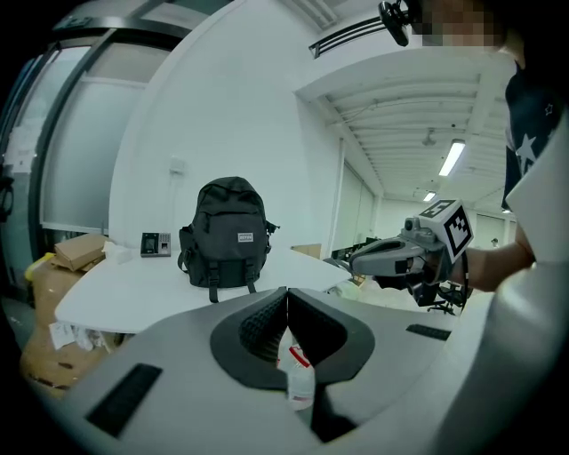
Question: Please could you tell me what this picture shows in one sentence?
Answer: The picture shows a wide-angle view over a gripper toward a dark backpack on a white table, with a person partly visible on the right.

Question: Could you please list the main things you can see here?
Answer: Backpack, white table, cardboard boxes, grippers, a person's arm

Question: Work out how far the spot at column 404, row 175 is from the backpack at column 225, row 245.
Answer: approx 435.9 centimeters

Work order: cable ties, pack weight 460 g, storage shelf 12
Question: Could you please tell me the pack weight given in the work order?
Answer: The pack weight given is 460 g.

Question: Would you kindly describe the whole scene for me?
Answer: A dark backpack stands on a white table against a white wall, with a small dark device beside it and cardboard boxes to the left. A gripper is in the foreground, and on the right a person's arm is next to another gripper-like device with black-and-white square markers. Behind them is a bright indoor space with ceiling lights.

